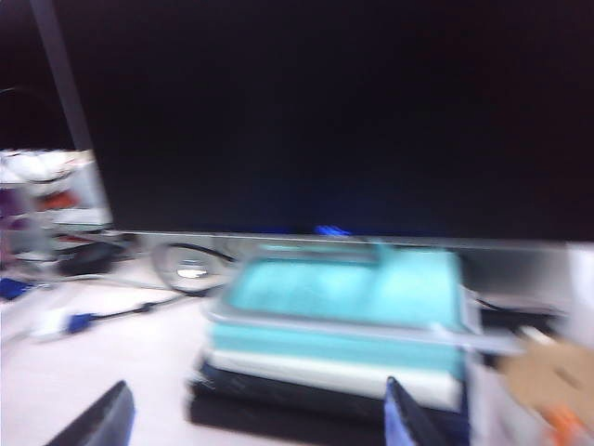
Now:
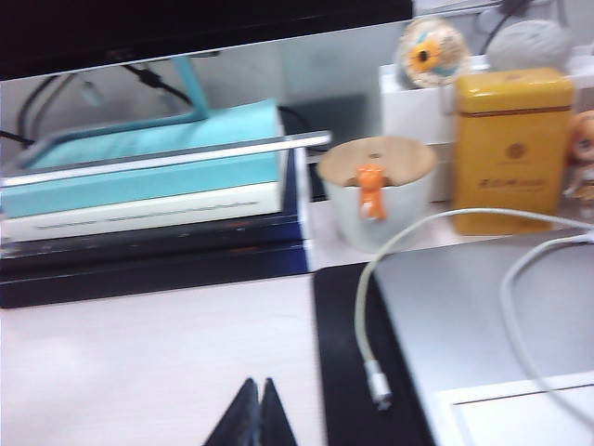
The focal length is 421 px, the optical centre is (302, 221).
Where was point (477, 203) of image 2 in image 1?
out of view
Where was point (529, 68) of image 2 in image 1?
out of view
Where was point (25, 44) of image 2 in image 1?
[253, 211]
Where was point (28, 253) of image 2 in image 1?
[221, 386]
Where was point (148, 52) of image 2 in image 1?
[353, 232]
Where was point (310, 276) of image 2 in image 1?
out of view
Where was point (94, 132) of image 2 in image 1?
[281, 259]
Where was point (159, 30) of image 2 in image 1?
[368, 218]
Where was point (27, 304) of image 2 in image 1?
[212, 425]
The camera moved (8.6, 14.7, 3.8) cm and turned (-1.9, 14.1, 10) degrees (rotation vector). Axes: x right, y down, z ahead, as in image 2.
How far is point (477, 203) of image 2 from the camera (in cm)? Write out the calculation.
Same point in image 1: out of view, so can't triangulate
Estimated depth ≈ 37.2 cm
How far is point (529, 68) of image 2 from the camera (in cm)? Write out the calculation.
Same point in image 1: out of view, so can't triangulate
Estimated depth ≈ 37.4 cm
